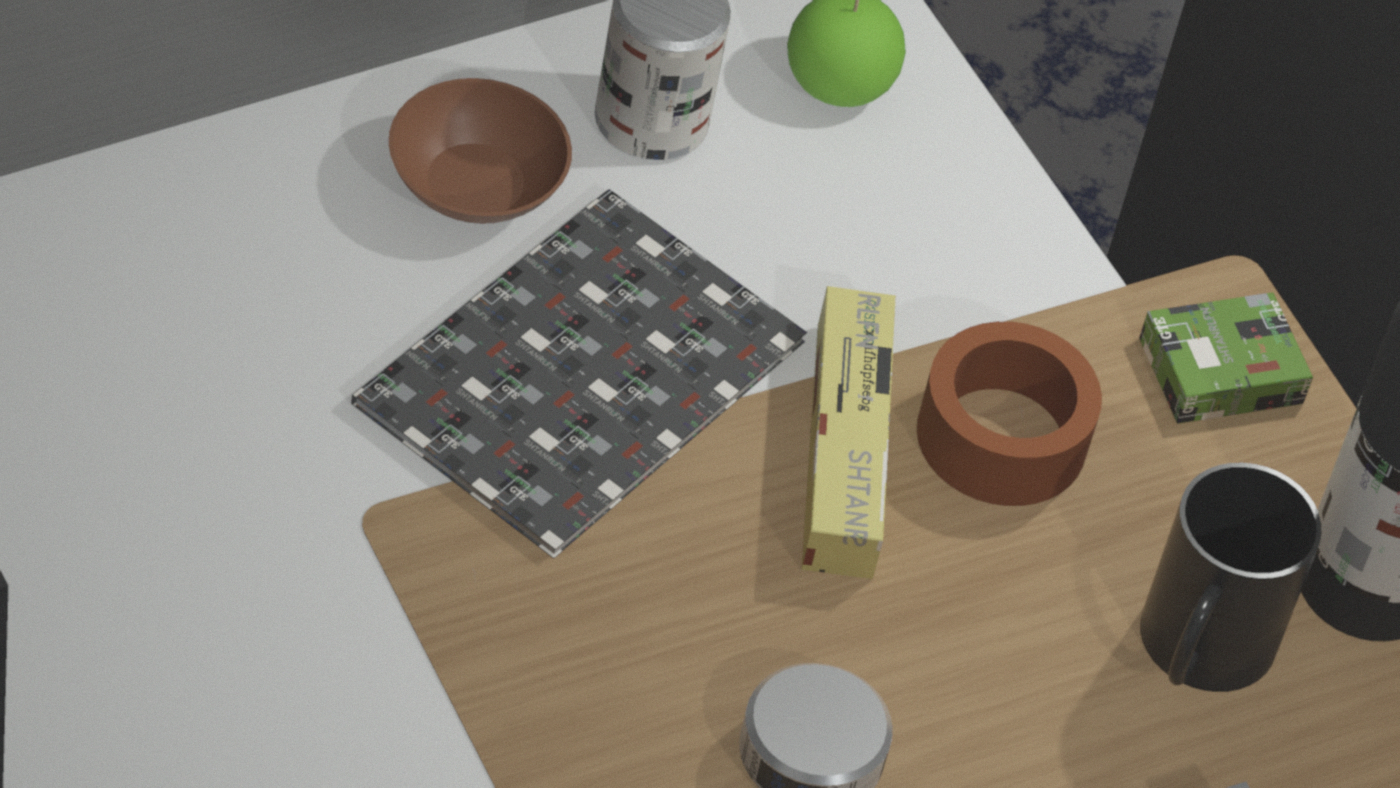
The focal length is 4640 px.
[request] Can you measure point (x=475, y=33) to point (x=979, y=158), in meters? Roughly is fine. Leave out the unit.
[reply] 0.3
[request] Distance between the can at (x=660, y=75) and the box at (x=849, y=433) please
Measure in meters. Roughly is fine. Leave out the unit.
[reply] 0.3
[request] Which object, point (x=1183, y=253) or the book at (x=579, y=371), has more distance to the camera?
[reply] point (x=1183, y=253)
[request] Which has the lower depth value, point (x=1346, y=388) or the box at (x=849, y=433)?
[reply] box at (x=849, y=433)
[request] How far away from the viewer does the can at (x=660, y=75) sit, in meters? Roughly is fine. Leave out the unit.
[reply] 2.9
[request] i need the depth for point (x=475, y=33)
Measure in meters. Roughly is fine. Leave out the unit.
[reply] 3.0
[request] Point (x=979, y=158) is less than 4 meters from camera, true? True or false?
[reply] true
